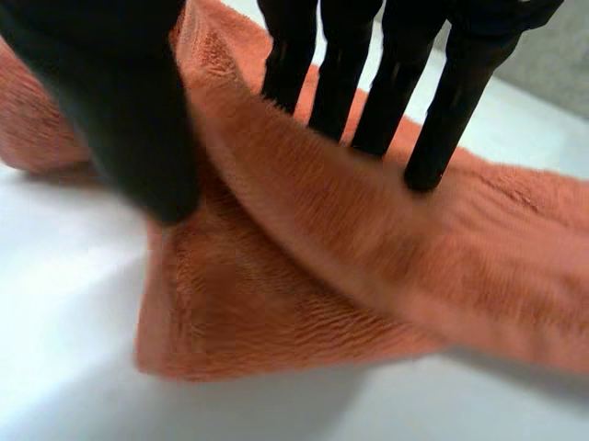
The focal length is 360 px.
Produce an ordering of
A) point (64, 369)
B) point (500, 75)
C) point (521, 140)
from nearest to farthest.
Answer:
point (64, 369) < point (521, 140) < point (500, 75)

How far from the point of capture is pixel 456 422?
0.122 m

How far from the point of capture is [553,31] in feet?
1.839

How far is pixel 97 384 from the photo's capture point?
115mm

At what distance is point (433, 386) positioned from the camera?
0.130 m

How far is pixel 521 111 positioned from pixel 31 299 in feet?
1.812

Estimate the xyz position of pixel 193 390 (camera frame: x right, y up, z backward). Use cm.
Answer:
(-3.1, -5.5, -11.4)

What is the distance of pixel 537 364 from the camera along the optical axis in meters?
0.137

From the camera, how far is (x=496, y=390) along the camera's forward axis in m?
0.133

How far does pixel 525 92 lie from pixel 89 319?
716mm

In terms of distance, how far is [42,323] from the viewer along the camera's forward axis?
0.410 feet

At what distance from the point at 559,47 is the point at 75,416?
74.1 centimetres

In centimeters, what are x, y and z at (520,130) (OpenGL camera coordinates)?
(25.6, 9.8, -40.1)

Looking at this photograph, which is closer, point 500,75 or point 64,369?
point 64,369

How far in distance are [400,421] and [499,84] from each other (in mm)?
628

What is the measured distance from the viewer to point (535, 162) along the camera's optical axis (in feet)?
1.091

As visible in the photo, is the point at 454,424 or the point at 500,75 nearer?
the point at 454,424
